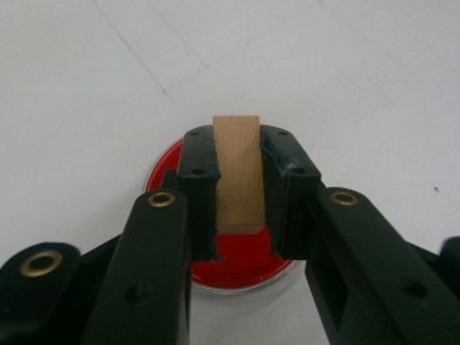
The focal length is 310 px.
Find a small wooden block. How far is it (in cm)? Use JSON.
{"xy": [239, 173], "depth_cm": 10.5}
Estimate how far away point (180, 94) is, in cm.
18.3
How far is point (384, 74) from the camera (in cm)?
18.0
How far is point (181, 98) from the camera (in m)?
0.18
